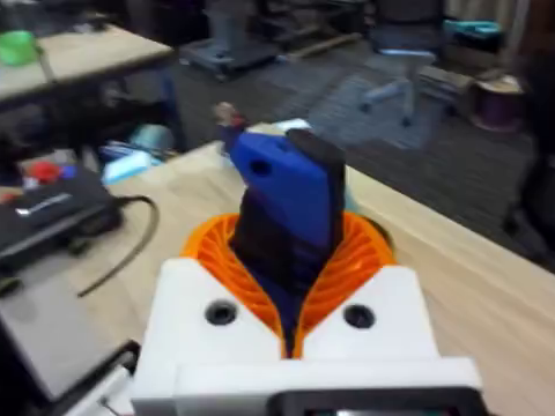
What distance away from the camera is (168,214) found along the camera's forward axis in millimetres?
903

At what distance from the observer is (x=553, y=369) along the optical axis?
1.825ft

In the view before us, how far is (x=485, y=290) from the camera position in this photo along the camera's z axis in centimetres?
67.9

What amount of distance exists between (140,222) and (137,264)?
130 mm

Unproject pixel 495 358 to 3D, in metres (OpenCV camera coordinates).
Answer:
(0.294, 0.204, 0.573)

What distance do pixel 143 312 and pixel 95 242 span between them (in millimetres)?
237

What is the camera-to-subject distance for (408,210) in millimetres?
867

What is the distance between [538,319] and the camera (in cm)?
62.2

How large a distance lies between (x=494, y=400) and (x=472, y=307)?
0.504 ft

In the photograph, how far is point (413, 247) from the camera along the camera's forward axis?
0.775 meters

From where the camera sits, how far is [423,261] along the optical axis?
74.4 cm

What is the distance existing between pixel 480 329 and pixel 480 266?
144mm

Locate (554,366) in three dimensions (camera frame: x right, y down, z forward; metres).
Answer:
(0.364, 0.209, 0.559)

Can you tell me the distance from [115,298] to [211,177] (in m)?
0.410

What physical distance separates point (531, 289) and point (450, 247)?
0.143 metres

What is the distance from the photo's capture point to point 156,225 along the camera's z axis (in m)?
0.871

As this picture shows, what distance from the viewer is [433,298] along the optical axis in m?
0.667

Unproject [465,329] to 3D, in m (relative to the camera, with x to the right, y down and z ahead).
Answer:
(0.272, 0.177, 0.616)
